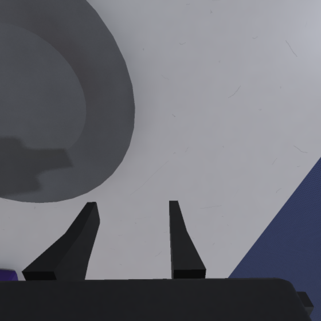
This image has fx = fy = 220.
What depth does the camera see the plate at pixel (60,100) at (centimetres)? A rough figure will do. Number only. 18
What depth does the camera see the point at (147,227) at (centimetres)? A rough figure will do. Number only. 26
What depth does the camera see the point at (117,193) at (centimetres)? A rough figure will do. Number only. 23
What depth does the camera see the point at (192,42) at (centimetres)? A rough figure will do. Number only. 16
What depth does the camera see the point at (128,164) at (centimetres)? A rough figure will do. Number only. 21
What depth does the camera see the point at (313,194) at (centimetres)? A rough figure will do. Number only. 110
